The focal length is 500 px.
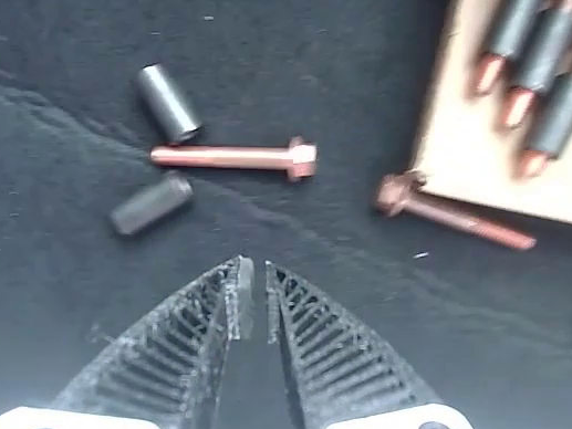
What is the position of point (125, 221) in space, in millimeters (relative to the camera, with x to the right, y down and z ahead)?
(-76, 3, 237)

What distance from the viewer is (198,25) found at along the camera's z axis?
0.770 ft

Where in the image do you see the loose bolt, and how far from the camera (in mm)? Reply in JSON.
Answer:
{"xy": [234, 156], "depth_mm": 232}

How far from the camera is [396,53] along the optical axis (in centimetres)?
23.5

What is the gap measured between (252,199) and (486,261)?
4.57 inches

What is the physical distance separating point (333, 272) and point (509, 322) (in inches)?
3.43

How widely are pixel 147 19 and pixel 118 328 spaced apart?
6.04 inches

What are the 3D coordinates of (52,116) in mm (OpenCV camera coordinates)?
(-116, -48, 245)

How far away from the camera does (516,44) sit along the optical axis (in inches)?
8.22

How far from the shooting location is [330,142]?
24.1 cm

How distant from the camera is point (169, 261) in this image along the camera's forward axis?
9.93 inches

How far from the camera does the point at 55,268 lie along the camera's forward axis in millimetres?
256

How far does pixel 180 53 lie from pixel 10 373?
18.8cm

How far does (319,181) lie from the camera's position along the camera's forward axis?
9.64 inches

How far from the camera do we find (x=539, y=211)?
0.231 meters
